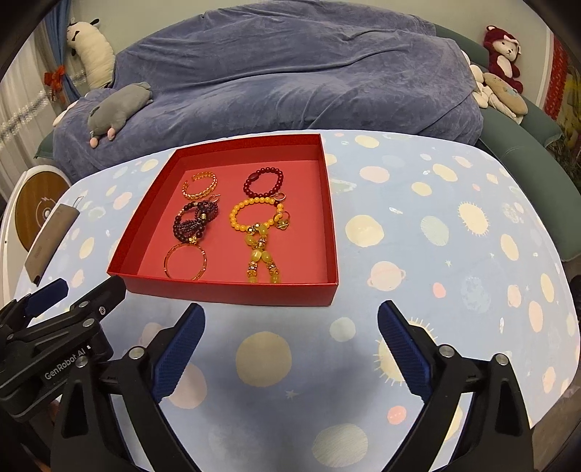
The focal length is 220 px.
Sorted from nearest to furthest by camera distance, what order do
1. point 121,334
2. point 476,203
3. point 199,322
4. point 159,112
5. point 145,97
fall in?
point 199,322, point 121,334, point 476,203, point 159,112, point 145,97

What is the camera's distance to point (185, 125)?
2.401 feet

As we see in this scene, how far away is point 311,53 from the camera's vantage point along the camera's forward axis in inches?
33.01

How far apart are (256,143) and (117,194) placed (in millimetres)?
312

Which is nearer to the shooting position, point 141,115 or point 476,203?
point 476,203

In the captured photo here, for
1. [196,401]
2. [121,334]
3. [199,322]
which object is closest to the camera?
[199,322]

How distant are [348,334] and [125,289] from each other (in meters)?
0.20

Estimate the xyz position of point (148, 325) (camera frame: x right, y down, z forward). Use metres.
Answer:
(-0.161, 0.091, 0.204)

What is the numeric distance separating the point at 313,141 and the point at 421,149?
0.23m

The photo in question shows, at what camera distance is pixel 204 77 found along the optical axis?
91.0 cm

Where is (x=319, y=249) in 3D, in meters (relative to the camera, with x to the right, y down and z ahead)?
(0.030, 0.006, 0.248)

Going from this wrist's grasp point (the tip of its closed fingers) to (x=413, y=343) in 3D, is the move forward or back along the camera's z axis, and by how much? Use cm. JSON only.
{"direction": "back", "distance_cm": 5.9}

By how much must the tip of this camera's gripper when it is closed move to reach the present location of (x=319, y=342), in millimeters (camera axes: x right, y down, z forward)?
(25, 55, 65)

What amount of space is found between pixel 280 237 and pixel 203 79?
3.956 ft

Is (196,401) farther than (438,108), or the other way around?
(438,108)

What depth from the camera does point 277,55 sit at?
0.85 m

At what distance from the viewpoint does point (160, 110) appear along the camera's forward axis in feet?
2.55

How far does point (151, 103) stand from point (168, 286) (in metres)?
1.31

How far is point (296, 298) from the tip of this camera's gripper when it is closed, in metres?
0.07

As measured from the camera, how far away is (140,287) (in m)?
0.20

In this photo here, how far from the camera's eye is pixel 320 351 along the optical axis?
7.45 inches

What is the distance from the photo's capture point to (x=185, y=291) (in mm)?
196

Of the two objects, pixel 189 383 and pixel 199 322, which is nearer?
pixel 199 322

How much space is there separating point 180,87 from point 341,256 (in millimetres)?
1337

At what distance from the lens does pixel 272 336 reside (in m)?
0.20

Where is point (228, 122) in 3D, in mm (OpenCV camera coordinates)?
(-242, -462, 744)

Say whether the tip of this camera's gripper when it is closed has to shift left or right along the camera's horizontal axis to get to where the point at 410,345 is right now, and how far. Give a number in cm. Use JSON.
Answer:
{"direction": "right", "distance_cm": 4.3}
